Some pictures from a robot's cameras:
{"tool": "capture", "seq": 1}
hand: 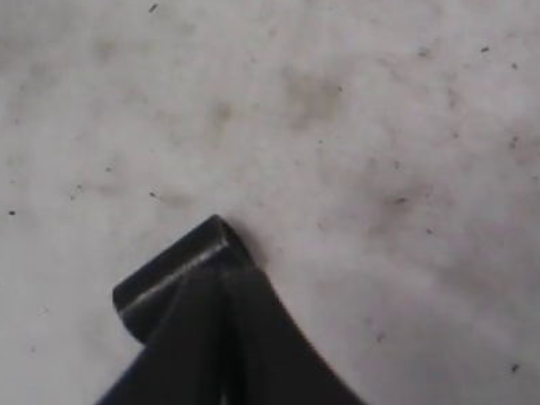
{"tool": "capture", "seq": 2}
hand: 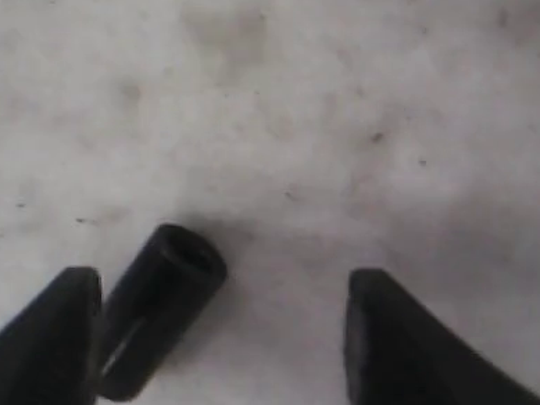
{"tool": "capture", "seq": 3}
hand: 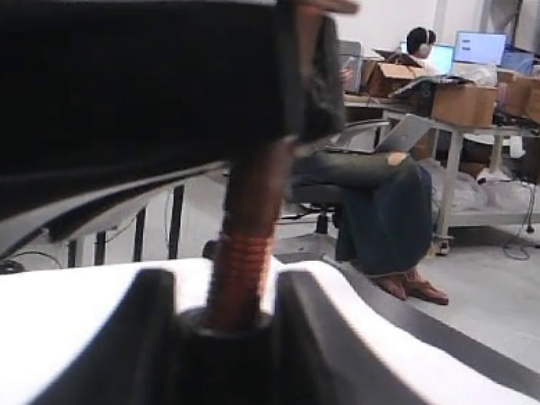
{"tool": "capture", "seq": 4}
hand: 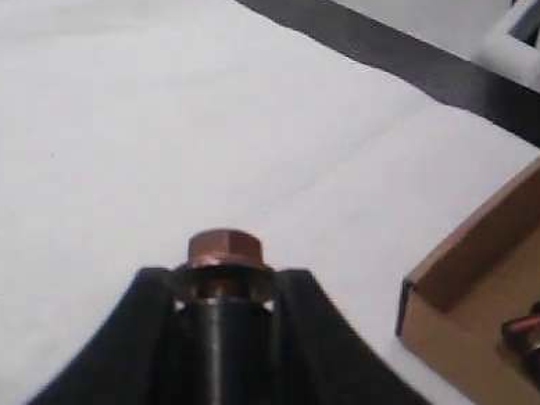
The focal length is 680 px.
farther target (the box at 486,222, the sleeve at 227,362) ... the box
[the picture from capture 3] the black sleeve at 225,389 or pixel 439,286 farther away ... pixel 439,286
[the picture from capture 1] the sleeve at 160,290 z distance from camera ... 17 centimeters
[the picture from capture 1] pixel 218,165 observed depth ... 19 centimeters
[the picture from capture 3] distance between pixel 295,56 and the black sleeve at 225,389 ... 5 centimeters
